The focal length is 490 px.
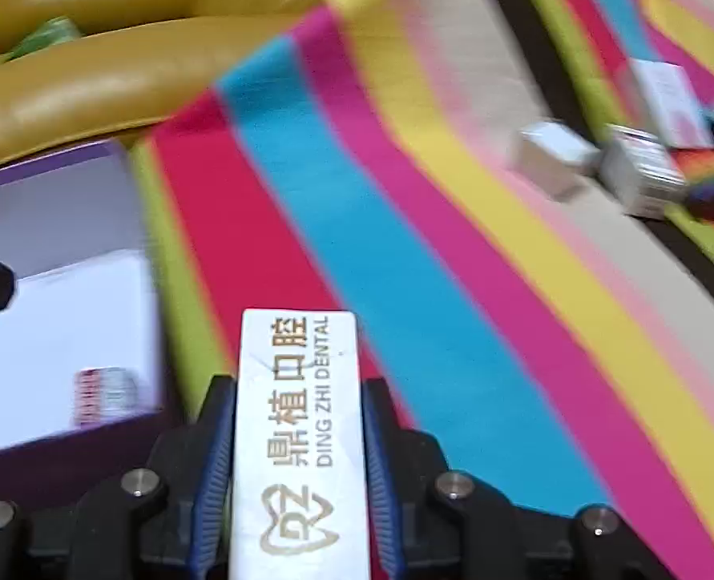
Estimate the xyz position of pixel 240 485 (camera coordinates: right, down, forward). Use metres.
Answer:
(-0.024, 0.043, 0.099)

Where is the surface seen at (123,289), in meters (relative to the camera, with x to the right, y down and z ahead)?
(-0.186, 0.001, 0.364)

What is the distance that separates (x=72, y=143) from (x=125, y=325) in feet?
0.491

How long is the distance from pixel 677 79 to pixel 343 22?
31.5 centimetres

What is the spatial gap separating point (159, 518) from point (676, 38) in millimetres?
614

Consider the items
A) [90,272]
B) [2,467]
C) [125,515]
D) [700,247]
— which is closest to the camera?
[125,515]

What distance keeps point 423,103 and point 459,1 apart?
0.097m

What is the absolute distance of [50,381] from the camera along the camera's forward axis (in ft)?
0.988

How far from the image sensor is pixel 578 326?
25.2cm

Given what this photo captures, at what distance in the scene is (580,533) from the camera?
0.069 meters

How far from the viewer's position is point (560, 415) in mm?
217

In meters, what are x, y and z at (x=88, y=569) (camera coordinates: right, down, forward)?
(-0.036, 0.040, 0.053)

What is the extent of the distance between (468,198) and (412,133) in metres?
0.074

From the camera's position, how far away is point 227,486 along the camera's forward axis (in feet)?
0.321

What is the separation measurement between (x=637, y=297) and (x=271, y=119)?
27.9 centimetres

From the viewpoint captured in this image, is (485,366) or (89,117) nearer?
(485,366)

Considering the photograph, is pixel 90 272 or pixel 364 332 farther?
pixel 90 272

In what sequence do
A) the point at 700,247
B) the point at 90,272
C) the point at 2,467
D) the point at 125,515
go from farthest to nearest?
the point at 90,272 > the point at 700,247 > the point at 2,467 > the point at 125,515

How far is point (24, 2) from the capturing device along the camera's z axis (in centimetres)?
67.8

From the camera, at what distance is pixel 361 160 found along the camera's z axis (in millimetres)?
325

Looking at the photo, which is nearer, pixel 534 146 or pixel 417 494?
pixel 417 494

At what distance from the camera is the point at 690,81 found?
404 millimetres

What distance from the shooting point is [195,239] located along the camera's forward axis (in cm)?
26.7
